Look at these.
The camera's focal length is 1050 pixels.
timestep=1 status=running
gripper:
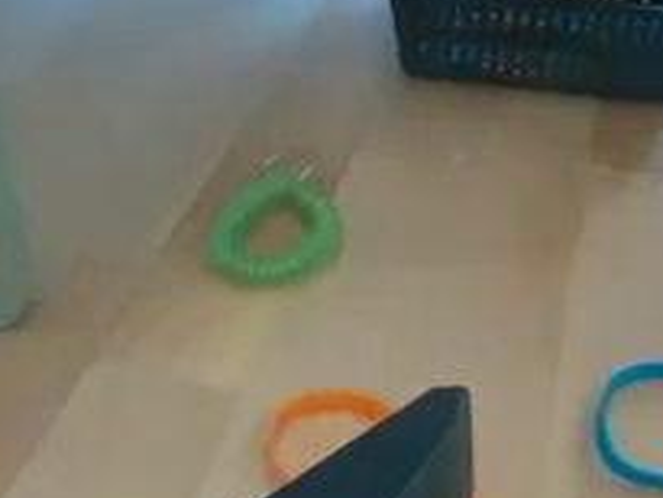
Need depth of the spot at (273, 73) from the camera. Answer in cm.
Around 47.4 centimeters.
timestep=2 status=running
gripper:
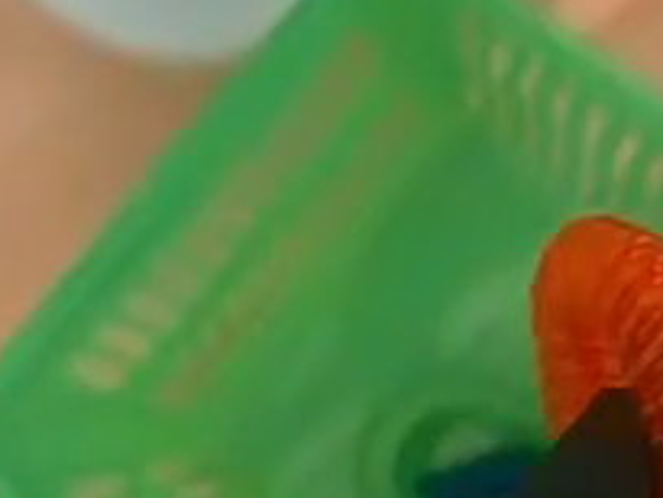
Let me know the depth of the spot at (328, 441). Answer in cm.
Around 21.7 centimeters.
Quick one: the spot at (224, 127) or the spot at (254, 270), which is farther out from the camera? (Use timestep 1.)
The spot at (224, 127).
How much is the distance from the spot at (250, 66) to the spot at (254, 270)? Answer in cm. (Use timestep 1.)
Around 14.0 centimeters.
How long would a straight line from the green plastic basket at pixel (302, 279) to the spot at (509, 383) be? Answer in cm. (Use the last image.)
Around 4.7 centimeters.
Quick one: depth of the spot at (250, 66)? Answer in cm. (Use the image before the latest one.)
Around 47.8 centimeters.
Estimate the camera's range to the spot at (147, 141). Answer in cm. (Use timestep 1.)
Around 43.1 centimeters.
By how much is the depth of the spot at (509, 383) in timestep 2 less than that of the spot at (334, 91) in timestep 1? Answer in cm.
25.4 centimeters.
